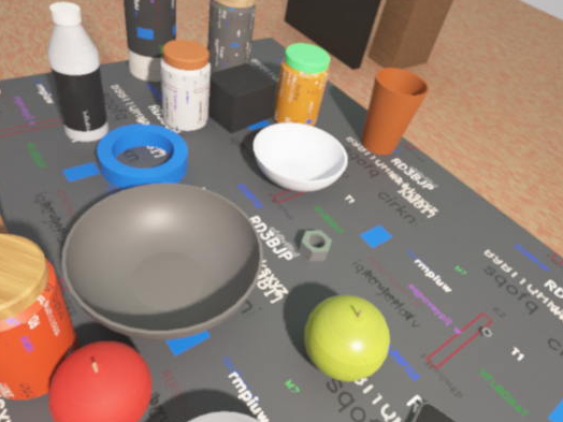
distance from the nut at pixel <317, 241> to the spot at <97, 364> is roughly two hundred eighty-one millimetres
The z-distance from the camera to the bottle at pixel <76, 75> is five hundred twenty-one millimetres.
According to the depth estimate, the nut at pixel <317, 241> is five hundred eighteen millimetres from the camera.
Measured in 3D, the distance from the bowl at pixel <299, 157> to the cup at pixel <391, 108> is one hundred forty-four millimetres.
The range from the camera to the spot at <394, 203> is six hundred one millimetres.
